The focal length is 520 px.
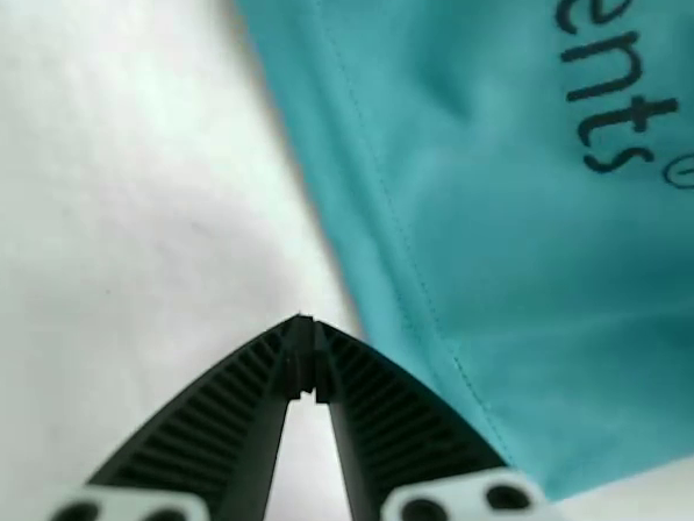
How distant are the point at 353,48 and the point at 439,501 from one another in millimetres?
91

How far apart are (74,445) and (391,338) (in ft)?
0.322

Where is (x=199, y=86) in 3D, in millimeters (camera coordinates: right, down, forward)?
(-34, -40, 121)

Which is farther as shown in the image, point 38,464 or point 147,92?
point 38,464

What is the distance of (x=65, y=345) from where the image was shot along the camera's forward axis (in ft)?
0.470

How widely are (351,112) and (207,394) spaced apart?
0.068 meters

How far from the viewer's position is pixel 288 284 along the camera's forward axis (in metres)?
0.135

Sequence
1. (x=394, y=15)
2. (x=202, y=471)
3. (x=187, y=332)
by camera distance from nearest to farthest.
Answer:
(x=202, y=471)
(x=394, y=15)
(x=187, y=332)

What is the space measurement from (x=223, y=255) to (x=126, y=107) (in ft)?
0.137

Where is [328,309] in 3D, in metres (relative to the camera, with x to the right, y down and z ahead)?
(-0.005, 0.013, 0.136)

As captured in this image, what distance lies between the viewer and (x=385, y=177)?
0.125 metres

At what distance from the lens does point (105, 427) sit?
5.91 inches

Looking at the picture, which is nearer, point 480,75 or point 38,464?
point 480,75

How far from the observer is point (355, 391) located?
0.097 metres

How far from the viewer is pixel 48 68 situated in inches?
4.80

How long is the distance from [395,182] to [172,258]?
0.060 metres

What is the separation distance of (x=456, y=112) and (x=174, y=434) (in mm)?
88

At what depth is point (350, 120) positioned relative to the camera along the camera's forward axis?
120 millimetres

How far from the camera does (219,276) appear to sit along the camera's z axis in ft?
0.443

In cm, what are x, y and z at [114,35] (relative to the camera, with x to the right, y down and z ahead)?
(-5.3, -5.1, 11.9)

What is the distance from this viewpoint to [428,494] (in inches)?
2.90

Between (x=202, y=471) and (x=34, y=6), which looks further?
(x=34, y=6)

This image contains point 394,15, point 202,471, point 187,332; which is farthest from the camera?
point 187,332
